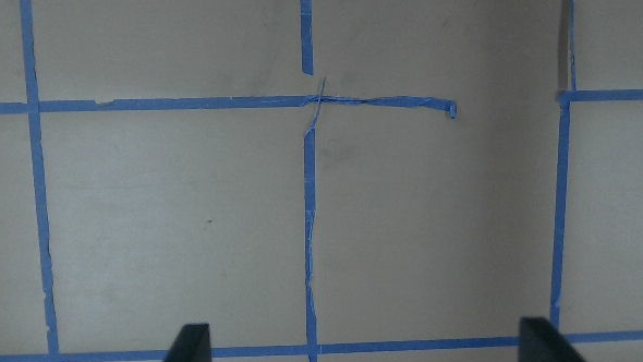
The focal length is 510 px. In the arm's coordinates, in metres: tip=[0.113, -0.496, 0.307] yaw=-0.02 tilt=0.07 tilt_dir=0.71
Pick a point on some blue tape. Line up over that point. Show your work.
Blue tape: pixel (565, 120)
Spot straight below the gripper: (323, 193)
Gap right in the image ≈ 0.226 m
Gap up in the image ≈ 0.063 m
Image right, in the arm's axes = (cos(yaw), sin(yaw)) = (cos(-0.02), sin(-0.02)) = (1.000, -0.020)
Image up, in the arm's axes = (-sin(yaw), cos(yaw)) = (0.020, 1.000)
Move = gap right × image right + gap up × image up = 0.226 × (1.000, -0.020) + 0.063 × (0.020, 1.000) = (0.227, 0.058) m
Target = tip + move = (0.113, -0.496) + (0.227, 0.058) = (0.340, -0.438) m
Length of the move = √(0.227² + 0.058²) = 0.234 m
Lined up already (within 0.02 m)? 0.234 ≥ 0.02, so no
